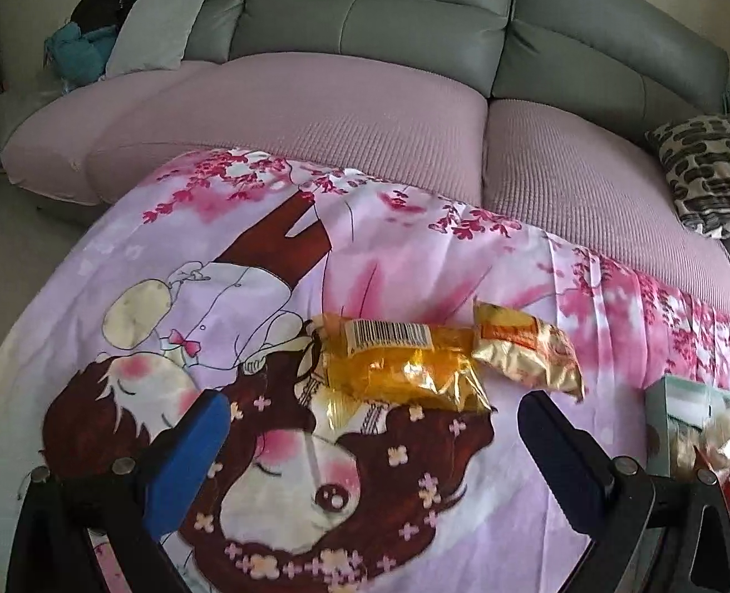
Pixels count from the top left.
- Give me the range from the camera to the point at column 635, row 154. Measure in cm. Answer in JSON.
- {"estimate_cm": 52.7}
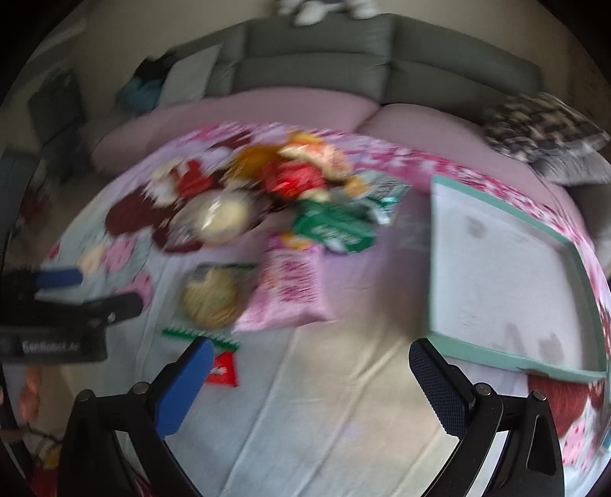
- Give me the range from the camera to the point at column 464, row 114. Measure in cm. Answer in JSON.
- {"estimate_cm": 62.2}
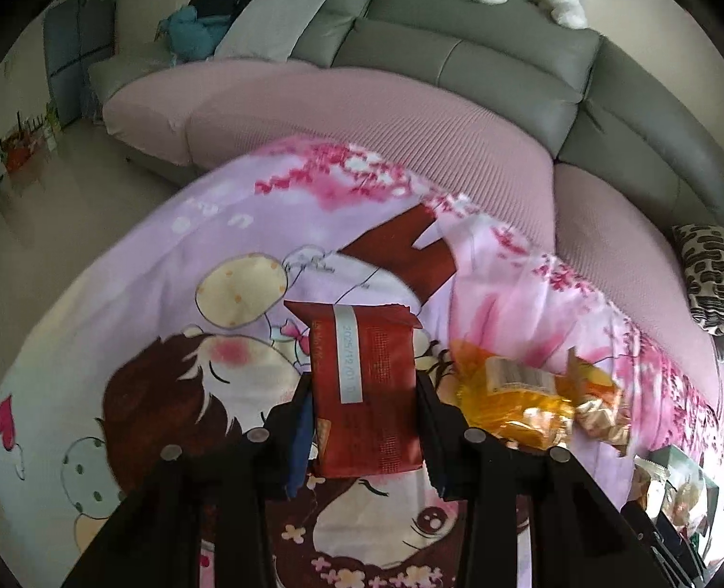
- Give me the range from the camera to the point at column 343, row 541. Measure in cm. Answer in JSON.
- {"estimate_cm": 12.0}
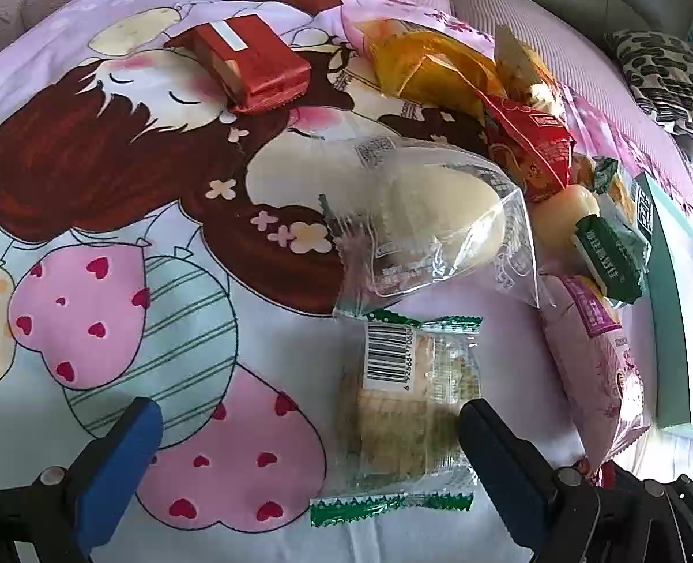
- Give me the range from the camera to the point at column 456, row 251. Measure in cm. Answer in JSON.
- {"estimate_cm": 11.7}
